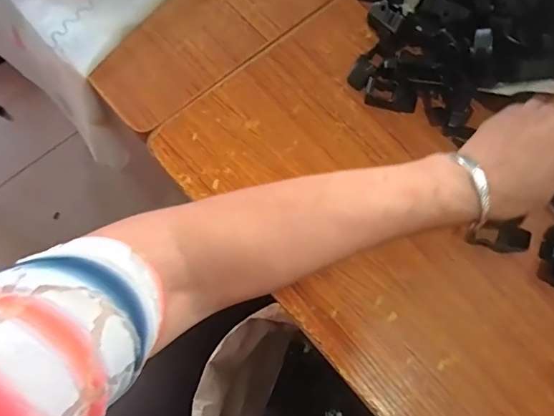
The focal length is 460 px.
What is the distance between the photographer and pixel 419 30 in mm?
442

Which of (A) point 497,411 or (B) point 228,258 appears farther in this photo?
(A) point 497,411

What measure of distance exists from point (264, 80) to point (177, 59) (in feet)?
0.307

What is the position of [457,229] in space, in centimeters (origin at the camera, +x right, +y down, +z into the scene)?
(16.6, 2.0, 39.3)

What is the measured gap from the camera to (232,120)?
452mm

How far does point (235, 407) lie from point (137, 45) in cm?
41.1

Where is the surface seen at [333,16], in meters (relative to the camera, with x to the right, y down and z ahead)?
(0.063, -0.198, 0.481)

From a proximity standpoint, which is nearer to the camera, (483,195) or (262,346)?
(483,195)

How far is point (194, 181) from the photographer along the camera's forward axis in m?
0.442

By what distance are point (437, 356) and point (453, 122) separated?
0.211 metres

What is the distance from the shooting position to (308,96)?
17.89 inches

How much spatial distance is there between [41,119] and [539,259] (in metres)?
1.250

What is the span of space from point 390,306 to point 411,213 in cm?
9.7

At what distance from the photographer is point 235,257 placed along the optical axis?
302 mm

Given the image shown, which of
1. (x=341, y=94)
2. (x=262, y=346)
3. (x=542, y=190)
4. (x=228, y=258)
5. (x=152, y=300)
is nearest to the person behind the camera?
(x=152, y=300)

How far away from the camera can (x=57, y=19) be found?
0.510 metres

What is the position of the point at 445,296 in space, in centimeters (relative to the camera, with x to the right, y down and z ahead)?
(14.7, 7.7, 37.4)

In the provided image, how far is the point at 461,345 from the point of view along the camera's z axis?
36.0 centimetres

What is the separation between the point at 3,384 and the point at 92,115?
386 mm

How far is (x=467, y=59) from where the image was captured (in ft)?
1.342

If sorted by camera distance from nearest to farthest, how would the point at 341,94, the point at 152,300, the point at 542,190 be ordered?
1. the point at 152,300
2. the point at 542,190
3. the point at 341,94

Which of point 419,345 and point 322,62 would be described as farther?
point 322,62

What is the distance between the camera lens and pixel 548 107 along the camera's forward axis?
1.139 feet
